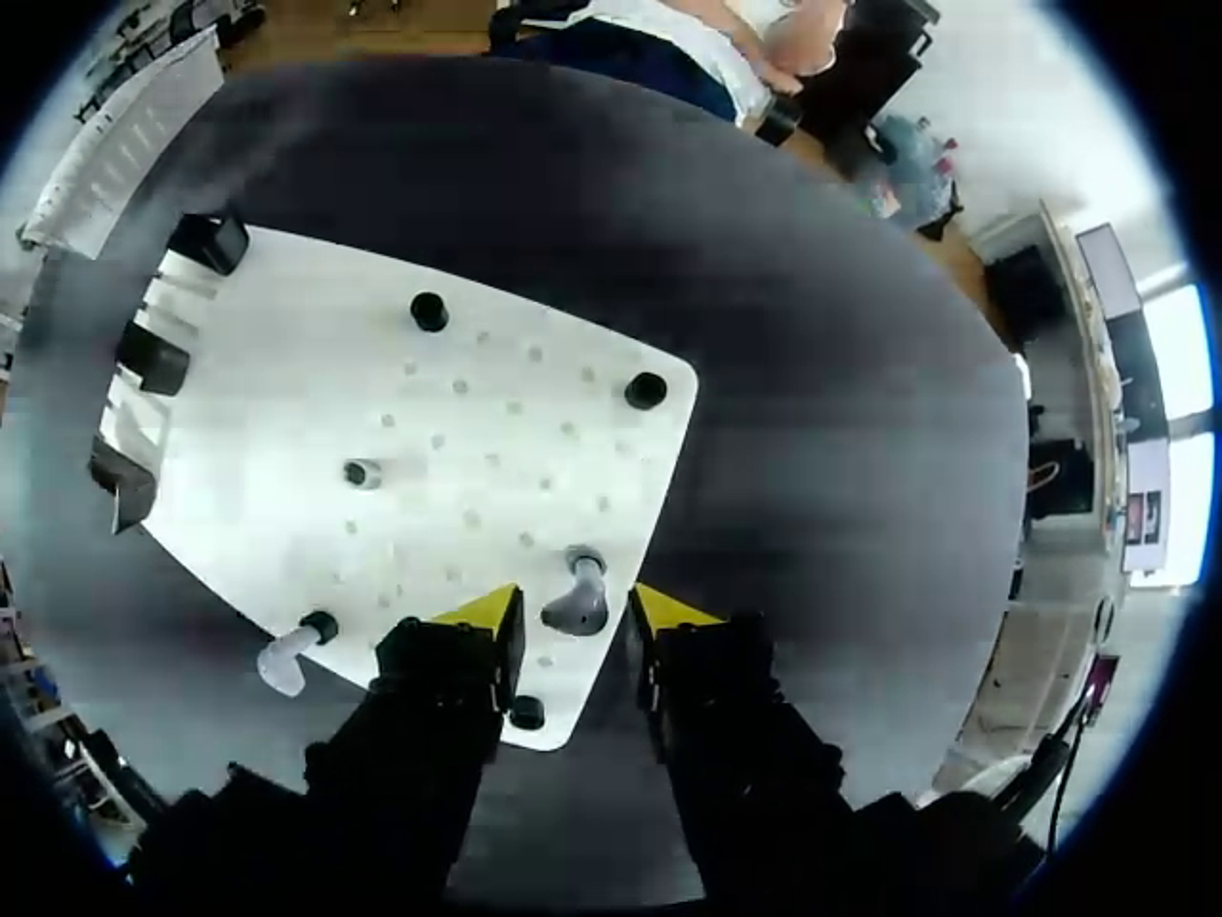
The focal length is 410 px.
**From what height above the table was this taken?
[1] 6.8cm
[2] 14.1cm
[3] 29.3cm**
[2] 14.1cm

